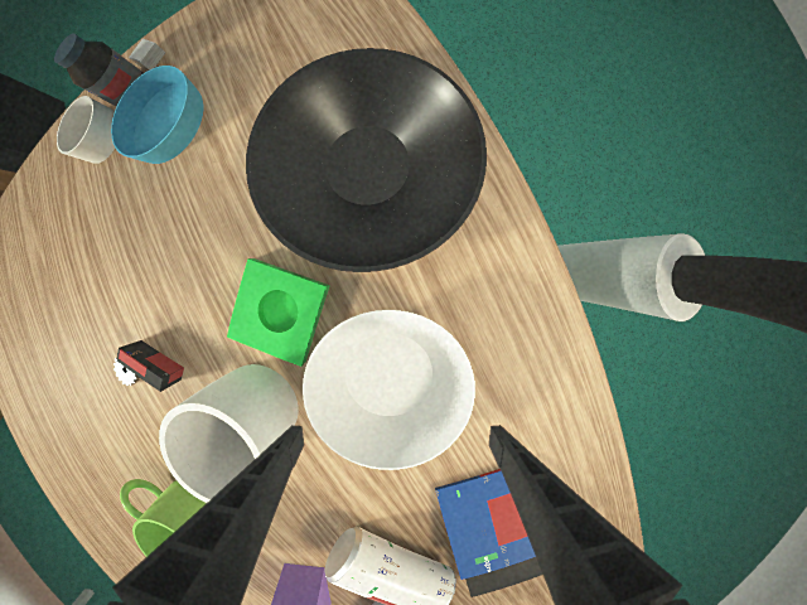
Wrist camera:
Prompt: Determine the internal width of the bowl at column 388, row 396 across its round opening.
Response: 120 millimetres

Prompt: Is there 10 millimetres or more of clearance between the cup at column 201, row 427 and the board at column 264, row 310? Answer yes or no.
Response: yes

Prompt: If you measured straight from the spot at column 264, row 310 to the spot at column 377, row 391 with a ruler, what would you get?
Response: 117 millimetres

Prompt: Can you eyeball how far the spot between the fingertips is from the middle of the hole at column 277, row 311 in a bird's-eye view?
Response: 105 millimetres

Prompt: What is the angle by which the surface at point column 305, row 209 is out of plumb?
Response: 53 degrees

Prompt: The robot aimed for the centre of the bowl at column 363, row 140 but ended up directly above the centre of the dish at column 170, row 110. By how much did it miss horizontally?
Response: 214 millimetres

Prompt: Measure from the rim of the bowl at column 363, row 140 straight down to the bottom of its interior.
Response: 40 millimetres

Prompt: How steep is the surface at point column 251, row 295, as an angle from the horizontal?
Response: 0 degrees

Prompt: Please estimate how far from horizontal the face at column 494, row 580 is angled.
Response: 0 degrees

